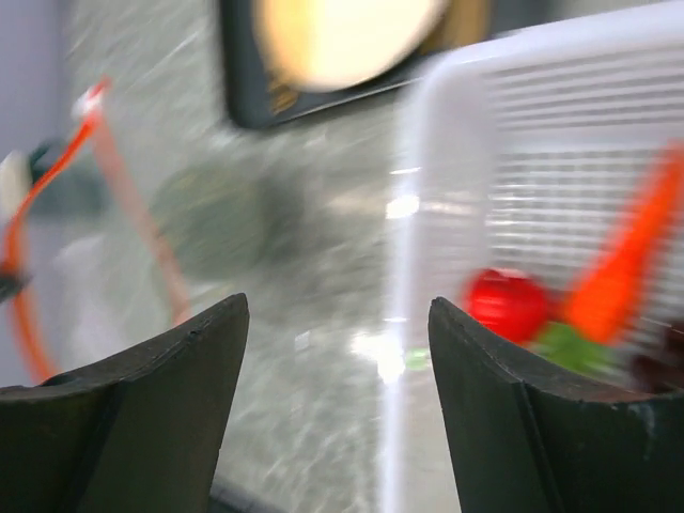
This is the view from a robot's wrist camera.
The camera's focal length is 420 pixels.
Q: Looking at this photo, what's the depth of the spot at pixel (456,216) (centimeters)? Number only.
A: 29.9
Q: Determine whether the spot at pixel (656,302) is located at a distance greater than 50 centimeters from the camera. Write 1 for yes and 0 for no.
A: 0
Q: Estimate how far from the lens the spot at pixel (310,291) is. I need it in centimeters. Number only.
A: 44.2
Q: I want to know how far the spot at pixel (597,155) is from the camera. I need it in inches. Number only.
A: 12.1
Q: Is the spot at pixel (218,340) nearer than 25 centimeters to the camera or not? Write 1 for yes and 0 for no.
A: 1
